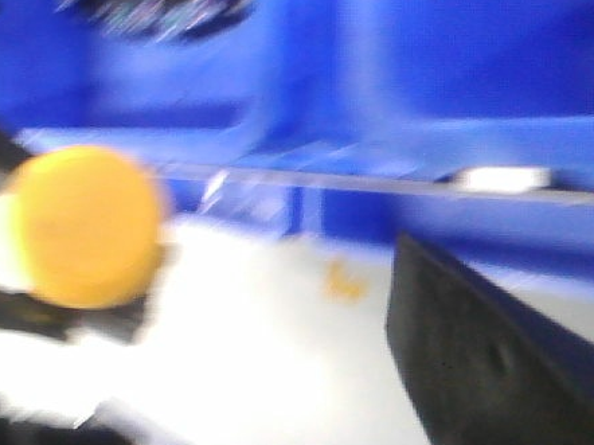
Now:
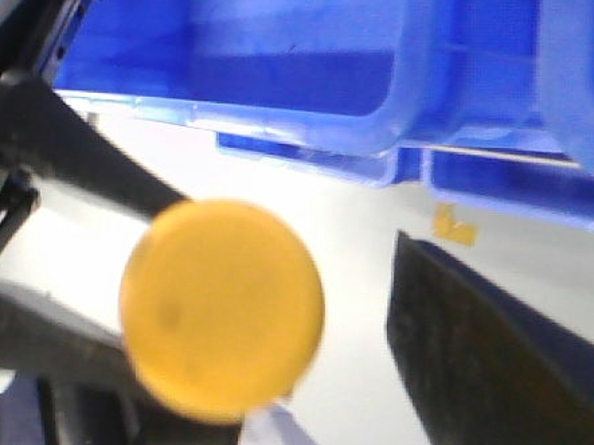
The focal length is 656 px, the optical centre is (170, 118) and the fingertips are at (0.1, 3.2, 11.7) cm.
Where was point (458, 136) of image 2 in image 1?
[310, 149]
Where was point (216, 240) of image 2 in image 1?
[75, 171]
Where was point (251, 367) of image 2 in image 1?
[108, 264]
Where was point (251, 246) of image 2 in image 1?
[104, 176]
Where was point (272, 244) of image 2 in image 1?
[121, 174]
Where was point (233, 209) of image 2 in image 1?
[91, 150]
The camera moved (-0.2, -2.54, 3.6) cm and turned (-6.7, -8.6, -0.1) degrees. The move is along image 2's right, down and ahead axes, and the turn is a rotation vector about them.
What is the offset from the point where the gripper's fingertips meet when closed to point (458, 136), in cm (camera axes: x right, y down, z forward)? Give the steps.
Match in image 1: (310, 149)
Lens distortion: small
Without the rotation = (310, 149) rotated by (6.7, 8.6, 0.1) degrees = (418, 72)
Parallax in y = 72 - 136 = -64 px
Pixels from centre = 72 - 118 = -46 px
Depth = (focal length * move down - pixels from centre * move ahead) / parallax = (656 * (-2.54) - (-46) * 3.6) / (-64) = (-1666.24 - (-165.6)) / (-64) = -1500.64 / (-64) = 23.4 cm
Right of the camera = (x - centre x) * depth / focal length = (458 - 170) * 23.4 / 656 = 10.3 cm
Down from the camera = (y - centre y) * depth / focal length = (136 - 118) * 23.4 / 656 = 0.6 cm
Offset = (right, down, depth) - fingertips = (10.3, 0.6, 23.4) - (0.1, 3.2, 11.7) = (10.2, -2.6, 11.7) cm
Is that point where the fingertips would close? no
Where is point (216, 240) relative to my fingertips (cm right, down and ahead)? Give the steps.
Match in image 1: (75, 171)
Lens distortion: small
Without the rotation = (75, 171) rotated by (6.7, 8.6, 0.1) degrees = (174, 94)
Parallax in y = 94 - 240 = -146 px
Pixels from centre = 94 - 118 = -24 px
Depth = (focal length * move down - pixels from centre * move ahead) / parallax = (656 * (-2.54) - (-24) * 3.6) / (-146) = (-1666.24 - (-86.4)) / (-146) = -1579.84 / (-146) = 10.8 cm
Right of the camera = (x - centre x) * depth / focal length = (216 - 170) * 10.8 / 656 = 0.8 cm
Down from the camera = (y - centre y) * depth / focal length = (240 - 118) * 10.8 / 656 = 2.0 cm
Offset = (right, down, depth) - fingertips = (0.8, 2.0, 10.8) - (0.1, 3.2, 11.7) = (0.7, -1.2, -0.9) cm
Is that point where the fingertips would close? maybe
